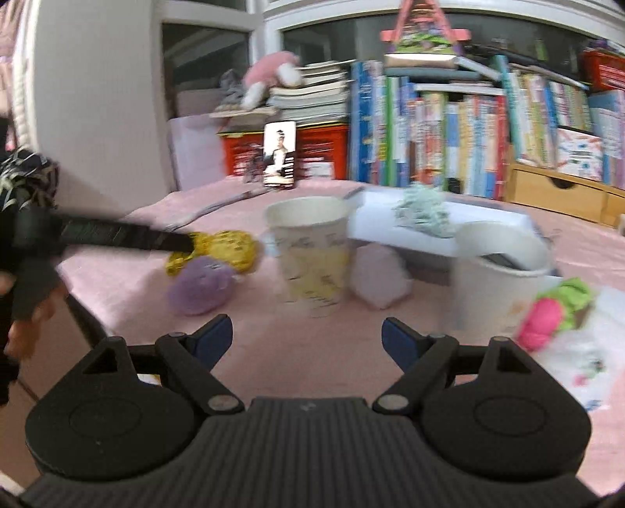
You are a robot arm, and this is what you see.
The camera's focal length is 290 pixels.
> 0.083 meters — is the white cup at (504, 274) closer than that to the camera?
no
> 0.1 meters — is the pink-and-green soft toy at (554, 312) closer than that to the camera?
no
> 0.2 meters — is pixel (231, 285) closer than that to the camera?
no
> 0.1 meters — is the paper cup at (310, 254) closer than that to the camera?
no
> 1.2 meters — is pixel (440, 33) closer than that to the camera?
yes
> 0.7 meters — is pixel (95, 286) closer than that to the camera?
yes
